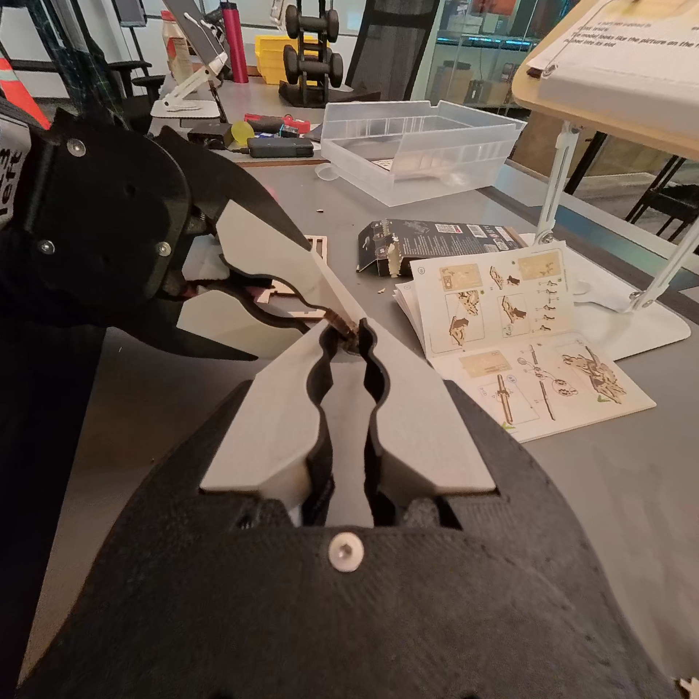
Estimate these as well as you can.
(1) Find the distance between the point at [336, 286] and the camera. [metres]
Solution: 0.148
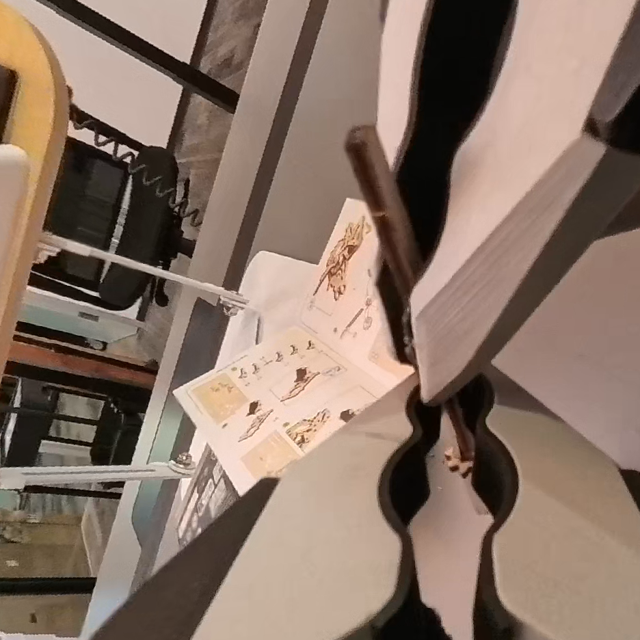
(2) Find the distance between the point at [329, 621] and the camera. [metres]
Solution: 0.065
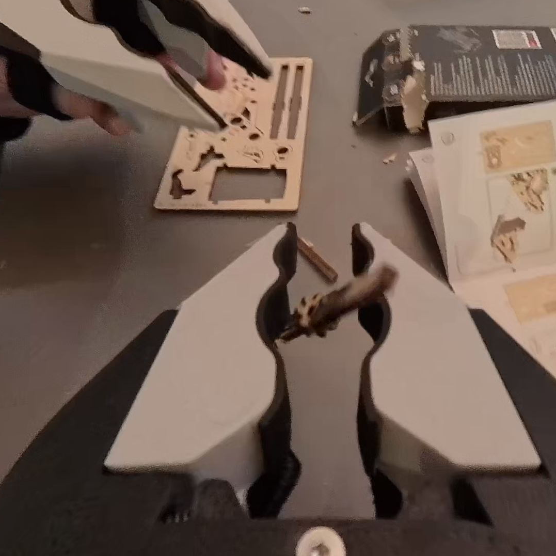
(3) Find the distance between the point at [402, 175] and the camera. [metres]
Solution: 0.266
